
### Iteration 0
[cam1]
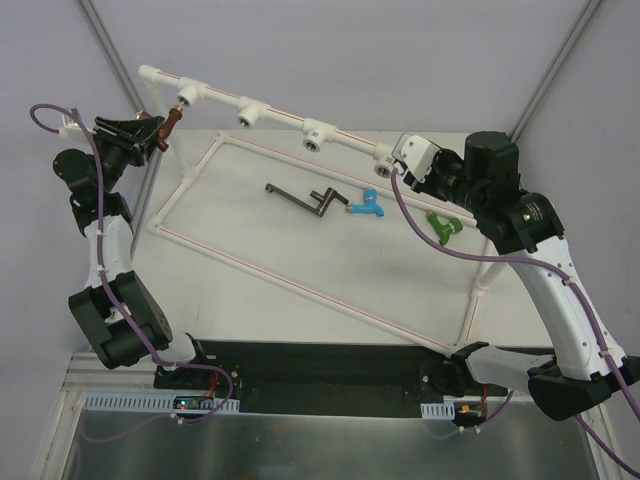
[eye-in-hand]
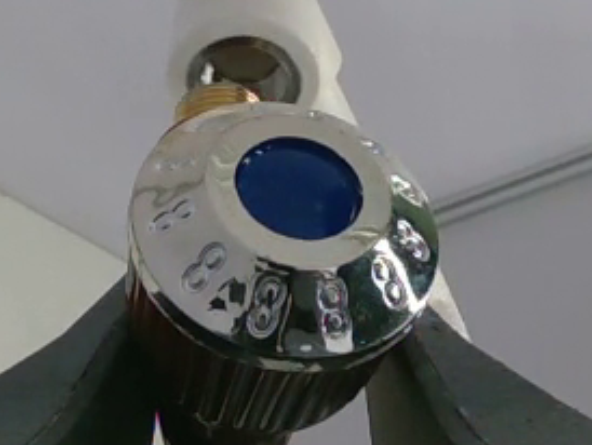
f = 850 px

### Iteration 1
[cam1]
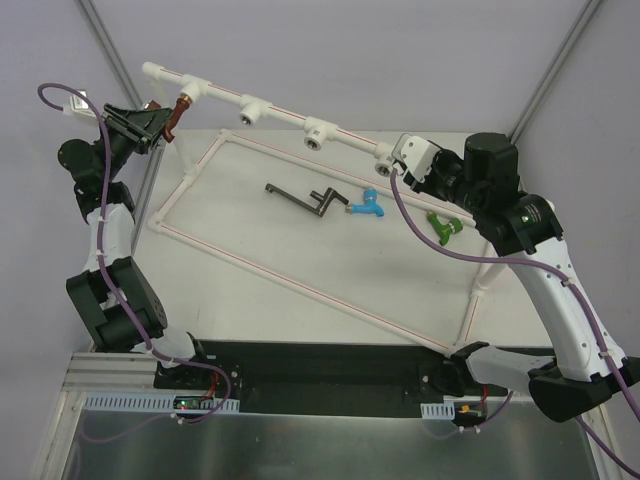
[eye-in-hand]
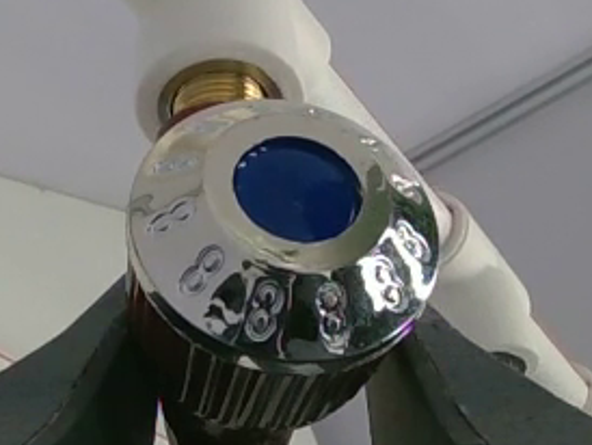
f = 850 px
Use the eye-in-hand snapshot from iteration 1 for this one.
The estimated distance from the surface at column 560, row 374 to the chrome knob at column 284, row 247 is 0.308 m.
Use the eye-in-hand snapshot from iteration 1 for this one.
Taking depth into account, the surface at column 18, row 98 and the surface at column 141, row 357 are 0.606 m apart.
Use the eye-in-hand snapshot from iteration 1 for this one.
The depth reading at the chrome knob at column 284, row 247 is 0.103 m.
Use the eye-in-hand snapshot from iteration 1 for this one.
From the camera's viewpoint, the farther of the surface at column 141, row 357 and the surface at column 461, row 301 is the surface at column 461, row 301.
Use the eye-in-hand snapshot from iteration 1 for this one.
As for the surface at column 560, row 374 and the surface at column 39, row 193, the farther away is the surface at column 39, row 193.
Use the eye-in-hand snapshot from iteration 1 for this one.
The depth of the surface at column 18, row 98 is 0.672 m.
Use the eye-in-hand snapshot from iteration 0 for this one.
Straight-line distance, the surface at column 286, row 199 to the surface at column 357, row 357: 0.021 m.
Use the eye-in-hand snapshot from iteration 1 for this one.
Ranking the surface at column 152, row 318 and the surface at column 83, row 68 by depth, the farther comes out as the surface at column 83, row 68.
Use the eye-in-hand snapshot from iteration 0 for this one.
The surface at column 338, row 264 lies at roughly 0.101 m from the camera.
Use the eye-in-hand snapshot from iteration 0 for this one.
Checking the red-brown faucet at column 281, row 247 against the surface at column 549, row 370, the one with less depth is the red-brown faucet at column 281, row 247.
